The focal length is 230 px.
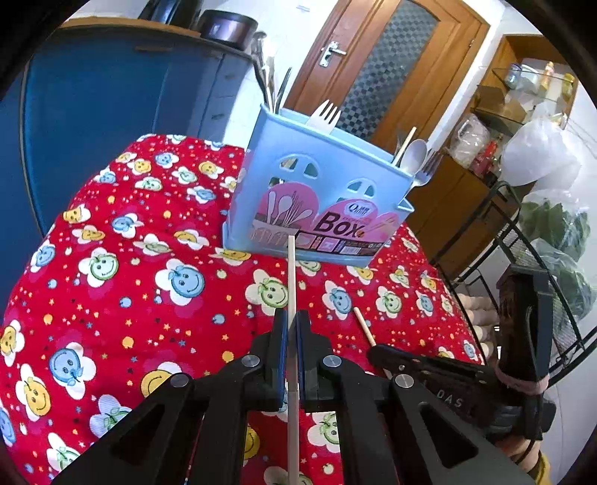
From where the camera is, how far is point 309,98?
1.084 m

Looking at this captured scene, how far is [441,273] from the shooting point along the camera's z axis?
47.1cm

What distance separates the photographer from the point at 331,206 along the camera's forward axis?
19.3 centimetres

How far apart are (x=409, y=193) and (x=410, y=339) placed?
1.245m

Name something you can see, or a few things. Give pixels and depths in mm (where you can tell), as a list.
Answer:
- white plastic fork (325,116): 193 mm
- spoon (416,157): 234 mm
- red smiley-print cloth (131,261): 153 mm
- light blue utensil holder (317,194): 183 mm
- wooden door (392,67)
- blue cabinet (112,112)

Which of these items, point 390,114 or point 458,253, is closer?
point 458,253

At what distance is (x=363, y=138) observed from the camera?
1218mm

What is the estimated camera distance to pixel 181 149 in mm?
323

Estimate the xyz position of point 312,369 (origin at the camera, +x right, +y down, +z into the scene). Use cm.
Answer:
(0.6, 3.9, 7.2)

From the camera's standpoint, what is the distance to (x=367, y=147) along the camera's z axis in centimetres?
22.8

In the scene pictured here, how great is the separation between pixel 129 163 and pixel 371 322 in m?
0.377

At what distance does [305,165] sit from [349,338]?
0.512ft

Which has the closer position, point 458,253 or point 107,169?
point 107,169

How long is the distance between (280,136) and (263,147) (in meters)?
0.015

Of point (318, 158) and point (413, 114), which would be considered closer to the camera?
point (318, 158)

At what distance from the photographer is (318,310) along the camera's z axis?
205mm

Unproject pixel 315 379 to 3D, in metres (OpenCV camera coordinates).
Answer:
(0.007, 0.041, 0.069)

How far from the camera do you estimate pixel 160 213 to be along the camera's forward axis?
22.2cm
